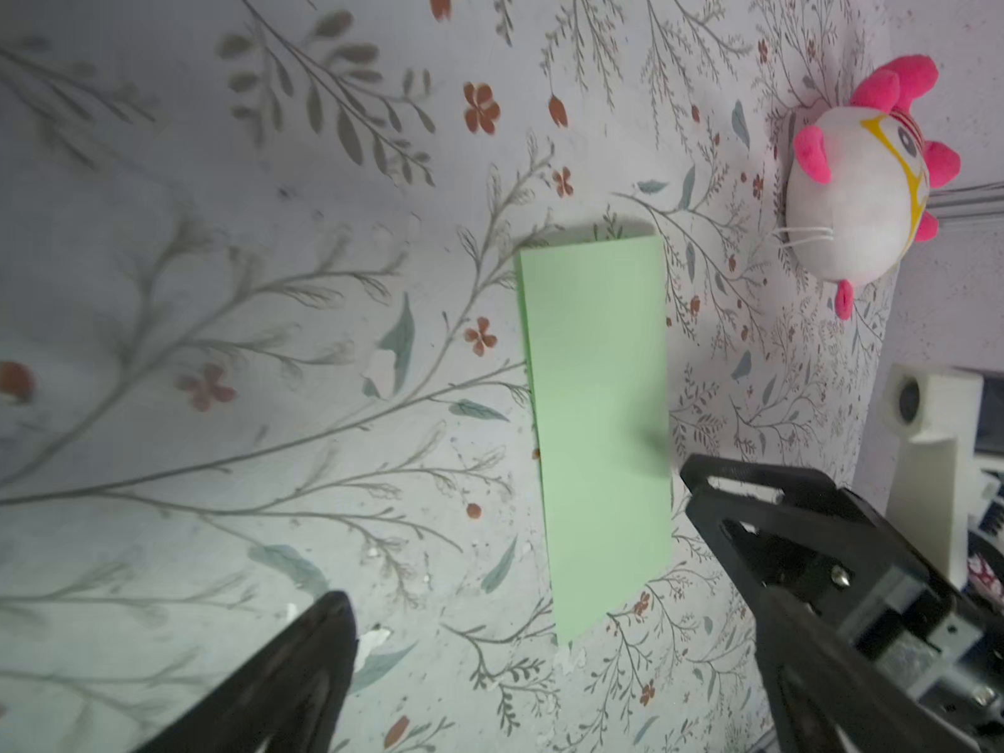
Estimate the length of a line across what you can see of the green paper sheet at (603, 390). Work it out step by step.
Physical size ≈ 20.4 cm
Edges: (588, 244), (625, 601)
Apparent size = √((625 − 588)² + (601 − 244)²) = 359 px
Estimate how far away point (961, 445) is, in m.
0.174
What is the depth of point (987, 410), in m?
0.172
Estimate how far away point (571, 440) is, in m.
0.212
